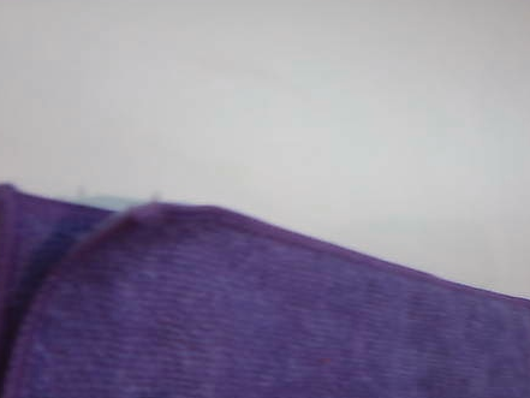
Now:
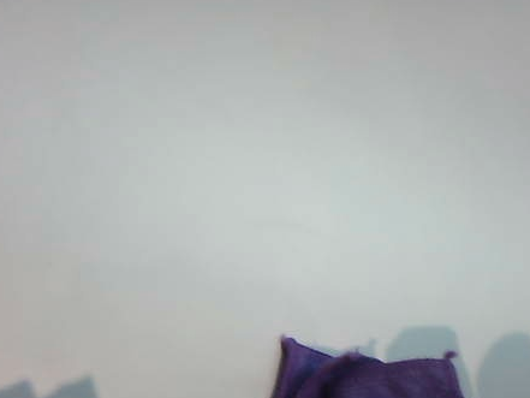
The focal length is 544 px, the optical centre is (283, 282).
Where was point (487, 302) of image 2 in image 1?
[492, 198]
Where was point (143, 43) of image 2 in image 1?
out of view
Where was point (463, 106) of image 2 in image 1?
out of view
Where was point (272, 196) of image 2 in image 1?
[223, 25]
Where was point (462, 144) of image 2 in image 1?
out of view
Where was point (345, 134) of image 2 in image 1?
out of view
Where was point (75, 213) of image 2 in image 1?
out of view
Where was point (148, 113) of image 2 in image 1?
out of view
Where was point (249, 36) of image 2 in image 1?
out of view
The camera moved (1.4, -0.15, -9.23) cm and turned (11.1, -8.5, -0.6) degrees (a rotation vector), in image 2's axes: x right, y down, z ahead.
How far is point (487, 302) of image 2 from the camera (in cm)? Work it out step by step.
Match in image 1: (492, 198)
Lens distortion: small
Corrected for the turn = (492, 198) rotated by (-11.1, 8.5, 0.6) degrees = (589, 305)
Parallax in x = 589 - 487 = 102 px
Pixels from centre = 589 - 283 = 306 px
Depth = (focal length * move right - pixels from centre * move ahead) / parallax = (544 * 1.4 - 306 * (-9.23)) / 102 = (761.6 - (-2824.38)) / 102 = 3585.98 / 102 = 35.2 cm
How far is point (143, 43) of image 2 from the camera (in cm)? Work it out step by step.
Match in image 1: out of view, so can't triangulate
Depth by eye: about 24.7 cm
